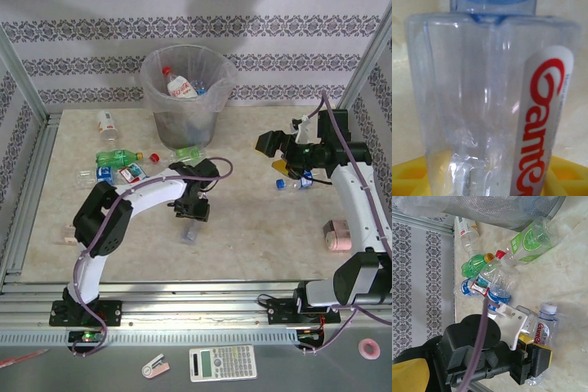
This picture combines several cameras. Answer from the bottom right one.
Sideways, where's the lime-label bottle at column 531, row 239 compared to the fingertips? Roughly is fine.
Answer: right by 4 centimetres
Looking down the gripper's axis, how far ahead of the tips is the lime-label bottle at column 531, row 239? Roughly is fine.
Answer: 31 centimetres
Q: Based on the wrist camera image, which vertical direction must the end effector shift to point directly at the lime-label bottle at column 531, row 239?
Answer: up
